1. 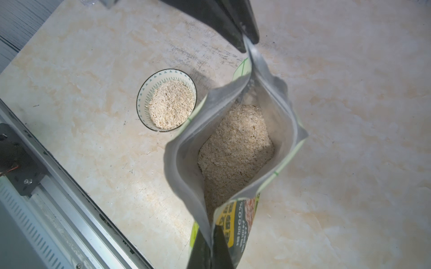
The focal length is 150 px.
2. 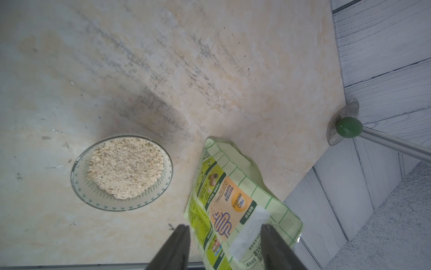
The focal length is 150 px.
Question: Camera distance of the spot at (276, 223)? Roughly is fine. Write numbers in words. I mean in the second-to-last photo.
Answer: twenty-six centimetres

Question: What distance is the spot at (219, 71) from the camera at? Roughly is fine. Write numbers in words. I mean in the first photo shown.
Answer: thirty-three centimetres

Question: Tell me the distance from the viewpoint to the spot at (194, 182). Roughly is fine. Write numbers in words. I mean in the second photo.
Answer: thirty-three centimetres

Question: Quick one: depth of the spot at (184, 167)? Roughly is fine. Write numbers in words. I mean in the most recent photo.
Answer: thirty-two centimetres

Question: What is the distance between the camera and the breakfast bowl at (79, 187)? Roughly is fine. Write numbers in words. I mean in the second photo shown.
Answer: nineteen centimetres

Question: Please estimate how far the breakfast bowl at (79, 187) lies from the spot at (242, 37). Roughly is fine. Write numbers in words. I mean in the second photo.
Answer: thirty-one centimetres

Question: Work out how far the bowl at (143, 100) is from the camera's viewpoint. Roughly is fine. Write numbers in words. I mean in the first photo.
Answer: twenty-eight centimetres

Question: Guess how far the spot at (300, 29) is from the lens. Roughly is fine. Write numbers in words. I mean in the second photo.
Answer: thirty centimetres

